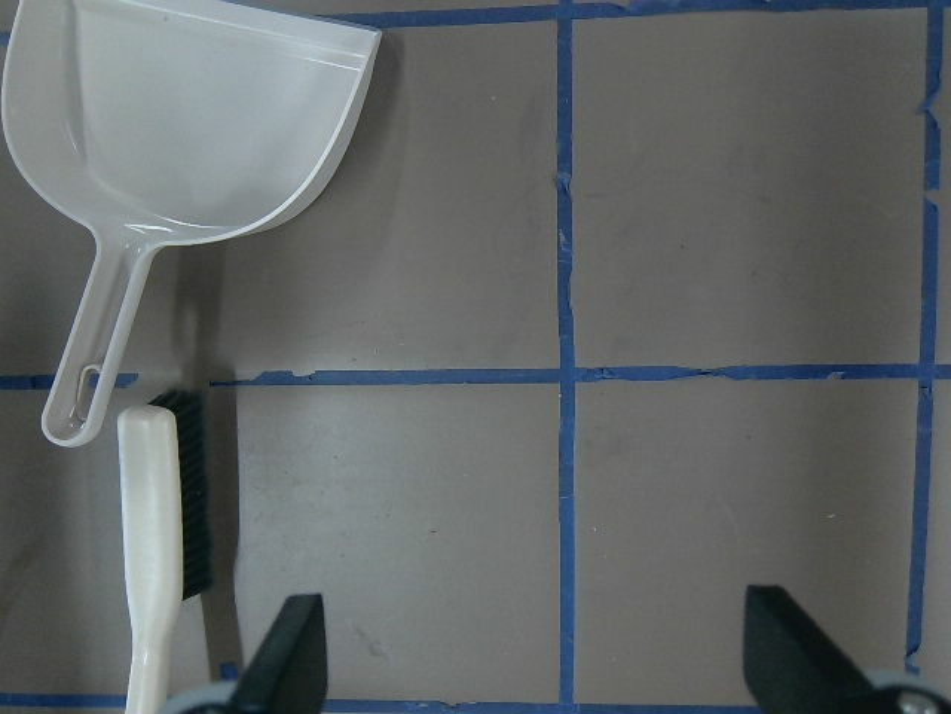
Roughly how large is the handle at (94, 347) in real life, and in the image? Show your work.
True size ≈ 12.4 cm
Edges: (63, 446), (127, 244)
Size in the image = √((127 − 63)² + (446 − 244)²) = 212 px
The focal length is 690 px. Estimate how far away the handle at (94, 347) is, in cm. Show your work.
Distance = focal length × true size / size in the image = 690 × 12.4 / 212 = 40.4 cm
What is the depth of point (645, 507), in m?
0.47
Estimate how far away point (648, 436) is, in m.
0.47
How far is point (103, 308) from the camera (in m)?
0.41
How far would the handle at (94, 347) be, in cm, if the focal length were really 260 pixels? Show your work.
Distance = focal length × true size / size in the image = 260 × 12.4 / 212 = 15.2 cm
